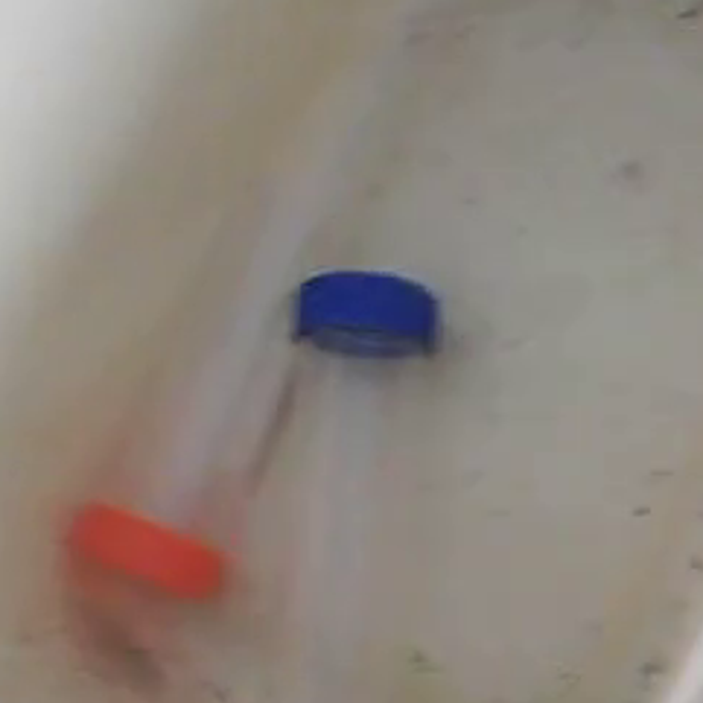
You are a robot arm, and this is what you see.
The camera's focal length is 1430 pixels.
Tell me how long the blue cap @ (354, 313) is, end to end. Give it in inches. Approximately 1.3 inches.
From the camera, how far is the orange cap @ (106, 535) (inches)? Approximately 13.4 inches.
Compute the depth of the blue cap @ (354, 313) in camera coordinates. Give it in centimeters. Approximately 33.6 centimeters.
